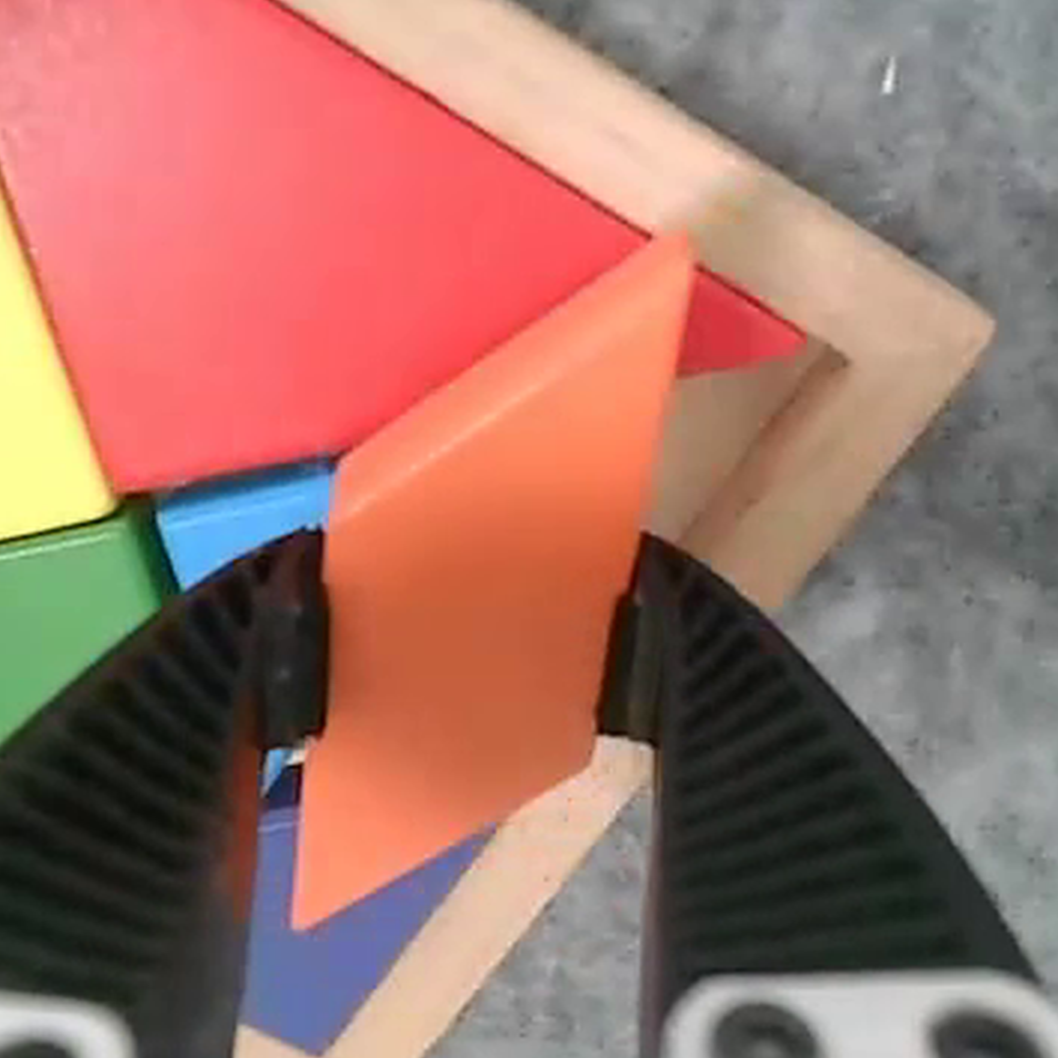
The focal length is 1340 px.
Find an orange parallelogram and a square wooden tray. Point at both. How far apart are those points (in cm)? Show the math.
Orange parallelogram: pixel (518, 461), depth ≈ 11.3 cm
Square wooden tray: pixel (889, 360), depth ≈ 12.6 cm
Difference across the image ≈ 3.6 cm
Depth difference = 12.6 - 11.3 = 1.3 cm
Total distance = √(difference across the image² + depth difference²) = √(3.6² + 1.3²) = 3.8 cm
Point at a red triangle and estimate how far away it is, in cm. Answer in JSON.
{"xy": [267, 189], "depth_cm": 12.2}
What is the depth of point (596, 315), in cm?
11.2
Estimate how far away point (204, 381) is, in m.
0.13
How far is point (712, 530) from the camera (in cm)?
13.5
